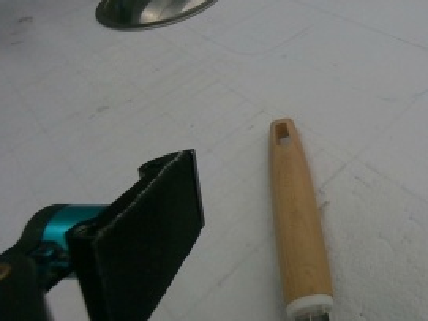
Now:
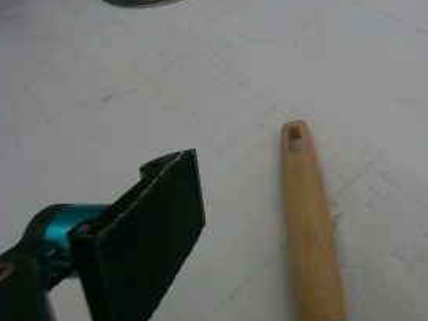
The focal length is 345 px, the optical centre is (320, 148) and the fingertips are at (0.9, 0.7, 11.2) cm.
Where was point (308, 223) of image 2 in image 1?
[295, 206]
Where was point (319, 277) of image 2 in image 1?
[305, 253]
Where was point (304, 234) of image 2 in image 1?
[290, 215]
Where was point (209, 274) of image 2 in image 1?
[198, 261]
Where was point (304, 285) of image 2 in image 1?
[290, 261]
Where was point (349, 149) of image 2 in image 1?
[335, 144]
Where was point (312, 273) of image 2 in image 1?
[298, 249]
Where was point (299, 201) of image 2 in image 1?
[285, 186]
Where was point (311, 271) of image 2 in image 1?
[298, 248]
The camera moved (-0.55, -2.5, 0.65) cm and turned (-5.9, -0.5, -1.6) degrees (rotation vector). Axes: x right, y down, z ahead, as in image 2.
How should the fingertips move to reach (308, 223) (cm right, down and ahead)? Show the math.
Match in image 1: (295, 206)
Lens distortion: small
Corrected for the turn = (295, 206) rotated by (5.9, 0.5, 1.6) degrees = (297, 169)
Shift in y = 169 − 223 = -54 px
Pixels from centre = 169 − 148 = 21 px
Depth = (focal length × move down − pixels from centre × move ahead) ÷ shift = (345 × (-2.5) − 21 × 0.65) ÷ (-54) = (-862.5 − 13.65) ÷ (-54) = -876.15 ÷ (-54) = 16.2 cm
Right of the camera = (x − centre x) × depth ÷ focal length = (308 − 320) × 16.2 ÷ 345 = -0.6 cm
Down from the camera = (y − centre y) × depth ÷ focal length = (223 − 148) × 16.2 ÷ 345 = 3.5 cm
Offset = (right, down, depth) − fingertips = (-0.6, 3.5, 16.2) − (0.9, 0.7, 11.2) = (-1.5, 2.8, 5.0) cm
Would the fingertips close on that exact spot? no
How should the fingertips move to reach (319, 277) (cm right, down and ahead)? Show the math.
Match in image 1: (305, 253)
Lens distortion: small
Corrected for the turn = (305, 253) rotated by (5.9, 0.5, 1.6) degrees = (306, 215)
Shift in y = 215 − 277 = -62 px
Pixels from centre = 215 − 148 = 67 px
Depth = (focal length × move down − pixels from centre × move ahead) ÷ shift = (345 × (-2.5) − 67 × 0.65) ÷ (-62) = (-862.5 − 43.55) ÷ (-62) = -906.05 ÷ (-62) = 14.6 cm
Right of the camera = (x − centre x) × depth ÷ focal length = (319 − 320) × 14.6 ÷ 345 = 0.0 cm
Down from the camera = (y − centre y) × depth ÷ focal length = (277 − 148) × 14.6 ÷ 345 = 5.5 cm
Offset = (right, down, depth) − fingertips = (0.0, 5.5, 14.6) − (0.9, 0.7, 11.2) = (-0.9, 4.8, 3.4) cm
Would the fingertips close on that exact spot? no
